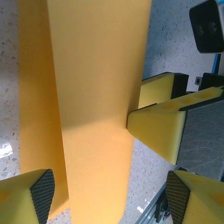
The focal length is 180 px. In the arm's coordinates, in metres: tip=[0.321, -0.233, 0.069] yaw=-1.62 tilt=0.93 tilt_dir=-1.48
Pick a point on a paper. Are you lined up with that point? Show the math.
Paper: at (94, 93)
Where the gripper would land, going straight down: (74, 159)
Error right in the image ≈ 0.015 m
Error up in the image ≈ 0.039 m
Image right, in the arm's axes = (cos(yaw), sin(yaw)) = (cos(-1.62), sin(-1.62)) = (-0.049, -0.999)
Image up, in the arm's axes = (-sin(yaw), cos(yaw)) = (0.999, -0.049)
Move = error right · image right + error up · image up = 0.015 · (-0.049, -0.999) + 0.039 · (0.999, -0.049) = (0.038, -0.017) m
Goal = tip + move = (0.321, -0.233) + (0.038, -0.017) = (0.359, -0.250) m
Length of the move = √(0.038² + (-0.017)²) = 0.042 m
Lined up (within 0.02 m)? 0.042 ≥ 0.02, so no
